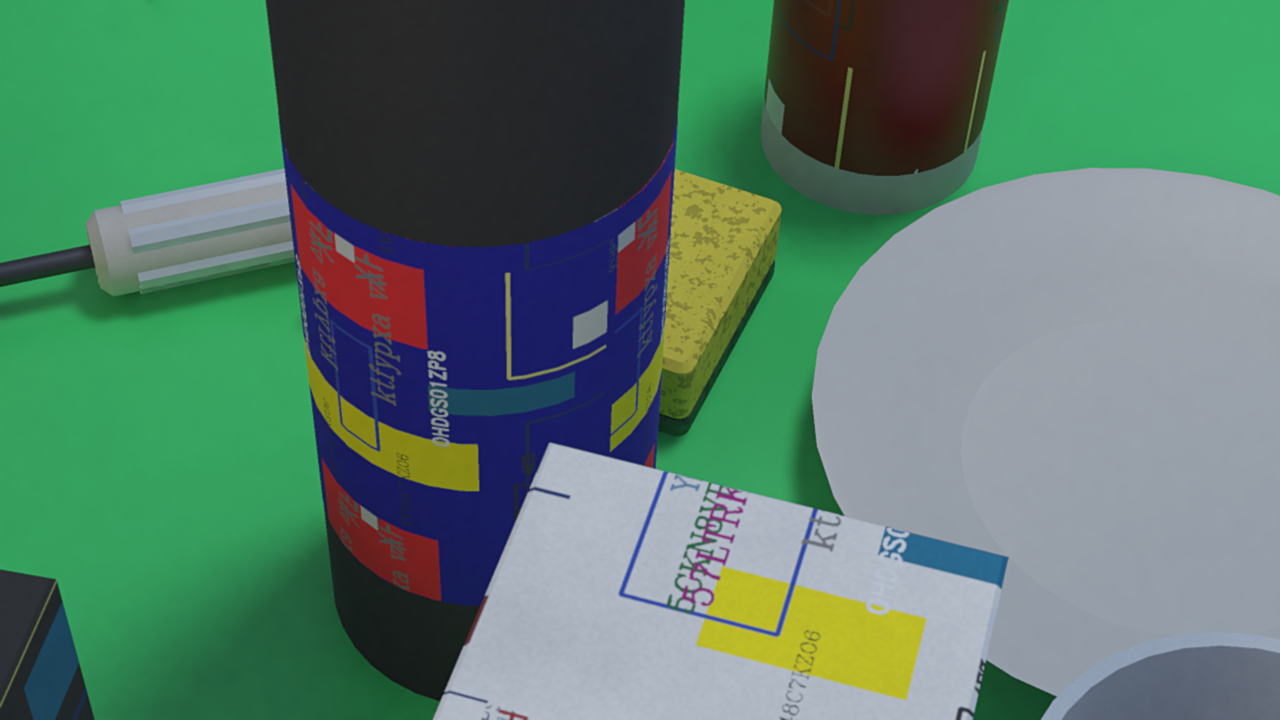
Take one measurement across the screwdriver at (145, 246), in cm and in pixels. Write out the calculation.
True size ≈ 2.5 cm
Edges: (136, 198), (154, 290)
Apparent size = √((154 − 136)² + (290 − 198)²) = 94 px
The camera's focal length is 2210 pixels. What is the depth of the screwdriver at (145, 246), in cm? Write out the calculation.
Depth = focal length × true size ÷ apparent size = 2210 × 2.5 ÷ 94 = 58.8 cm
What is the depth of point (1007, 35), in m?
0.677
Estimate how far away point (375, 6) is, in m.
0.367
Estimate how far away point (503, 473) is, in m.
0.446
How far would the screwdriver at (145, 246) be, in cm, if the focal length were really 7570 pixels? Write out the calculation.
Depth = focal length × true size ÷ apparent size = 7570 × 2.5 ÷ 94 = 201.3 cm
